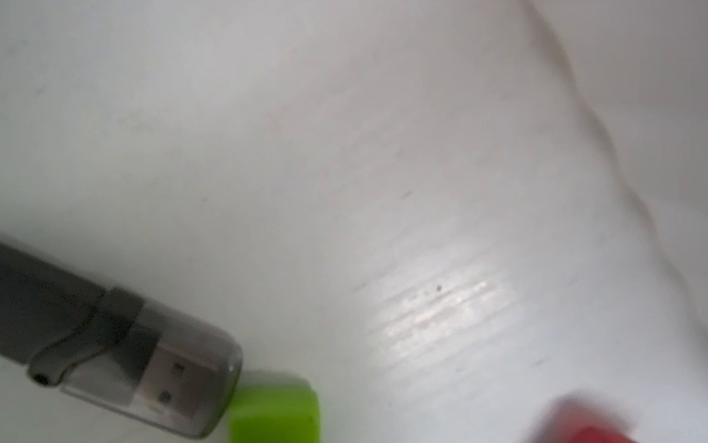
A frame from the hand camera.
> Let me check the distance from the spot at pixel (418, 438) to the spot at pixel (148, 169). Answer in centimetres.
7.4 cm.
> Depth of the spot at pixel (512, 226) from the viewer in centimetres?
8.3 cm.
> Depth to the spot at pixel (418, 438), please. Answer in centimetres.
9.2 cm.
